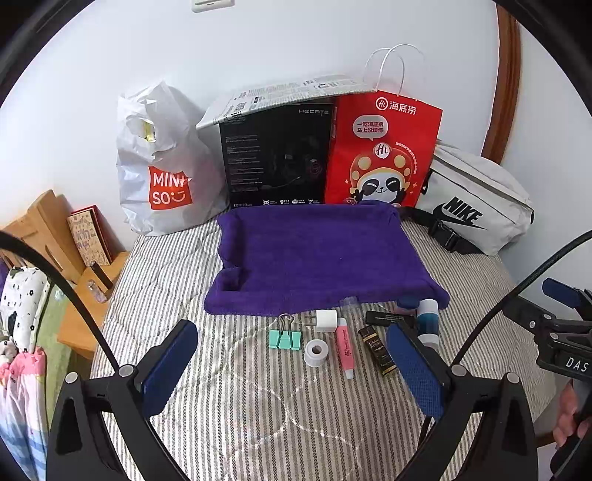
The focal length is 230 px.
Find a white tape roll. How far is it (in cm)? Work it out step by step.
Location: (316, 352)
Edge pixels: (304, 351), (328, 354)
Size in pixels = √((328 − 304)² + (354 − 351)²) = 24 px
True size ≈ 2.9 cm
Depth = focal length × true size / size in pixels = 230 × 2.9 / 24 = 27.8 cm
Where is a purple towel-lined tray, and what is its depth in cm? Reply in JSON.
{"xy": [318, 255], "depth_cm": 40.2}
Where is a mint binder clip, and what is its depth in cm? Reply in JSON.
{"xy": [284, 337], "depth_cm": 29.7}
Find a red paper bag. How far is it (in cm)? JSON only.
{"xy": [384, 148], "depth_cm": 39.1}
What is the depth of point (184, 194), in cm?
36.5
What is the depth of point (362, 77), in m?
0.353
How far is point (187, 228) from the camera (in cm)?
45.1
